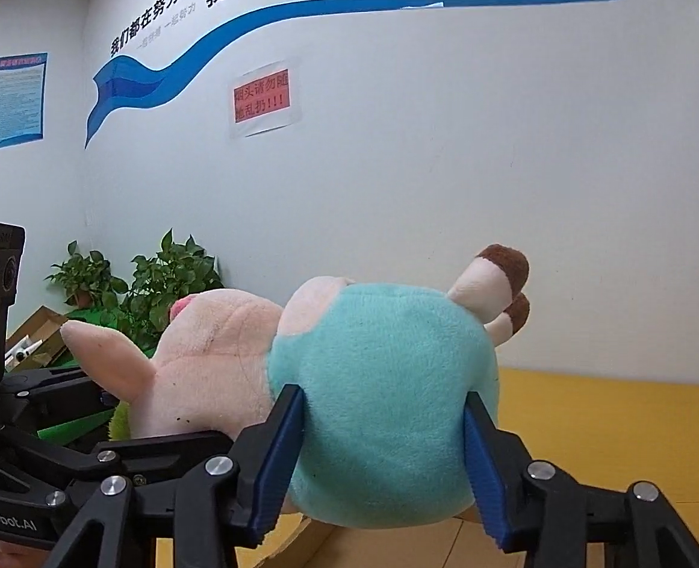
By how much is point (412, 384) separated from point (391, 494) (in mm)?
34

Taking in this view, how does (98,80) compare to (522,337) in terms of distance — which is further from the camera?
(98,80)

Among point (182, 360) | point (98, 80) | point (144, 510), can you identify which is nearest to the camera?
point (144, 510)

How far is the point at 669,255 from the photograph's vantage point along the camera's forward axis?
0.574 metres

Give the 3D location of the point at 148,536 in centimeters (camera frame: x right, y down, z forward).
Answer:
(-4.6, 5.4, 5.8)

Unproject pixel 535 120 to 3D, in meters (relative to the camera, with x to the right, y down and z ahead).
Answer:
(0.384, -0.352, 0.657)

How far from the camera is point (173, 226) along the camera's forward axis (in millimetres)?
1365

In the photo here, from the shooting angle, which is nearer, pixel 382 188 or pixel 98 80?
pixel 382 188

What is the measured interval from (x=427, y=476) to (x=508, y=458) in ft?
0.094

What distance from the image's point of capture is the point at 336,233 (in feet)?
3.237

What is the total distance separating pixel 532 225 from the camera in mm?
727

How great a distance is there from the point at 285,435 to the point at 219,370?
0.057 meters

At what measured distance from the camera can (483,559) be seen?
1.159ft

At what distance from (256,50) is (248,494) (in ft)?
3.913

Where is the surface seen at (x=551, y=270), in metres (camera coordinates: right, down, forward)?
(0.443, -0.032, 0.730)

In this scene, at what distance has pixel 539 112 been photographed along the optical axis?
647 mm

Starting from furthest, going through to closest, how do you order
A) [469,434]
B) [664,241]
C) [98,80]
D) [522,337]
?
1. [98,80]
2. [522,337]
3. [664,241]
4. [469,434]

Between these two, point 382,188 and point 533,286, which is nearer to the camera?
point 533,286

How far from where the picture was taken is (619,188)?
1.979 feet

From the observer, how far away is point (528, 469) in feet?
0.219

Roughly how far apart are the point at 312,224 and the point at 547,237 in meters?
0.612

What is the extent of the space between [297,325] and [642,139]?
81.0cm

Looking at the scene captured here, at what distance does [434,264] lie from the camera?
0.871 meters
